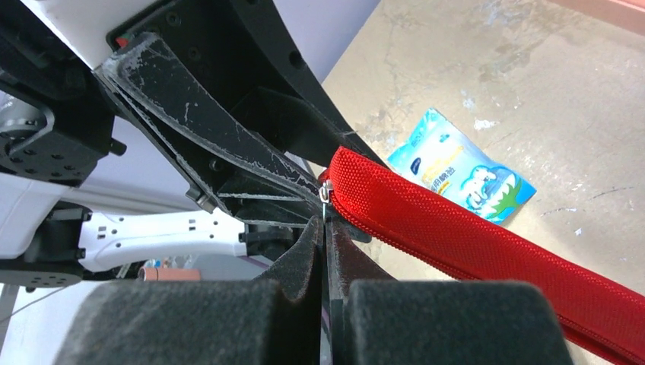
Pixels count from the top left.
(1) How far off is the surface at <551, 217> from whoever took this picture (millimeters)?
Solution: 326 millimeters
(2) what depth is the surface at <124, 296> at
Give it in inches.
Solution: 1.3 inches
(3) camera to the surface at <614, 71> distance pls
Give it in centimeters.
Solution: 31.4 centimeters
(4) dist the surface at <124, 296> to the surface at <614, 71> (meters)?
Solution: 0.425 meters
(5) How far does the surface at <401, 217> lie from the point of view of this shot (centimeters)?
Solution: 12.5 centimeters
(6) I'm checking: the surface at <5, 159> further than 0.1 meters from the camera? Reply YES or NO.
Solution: YES
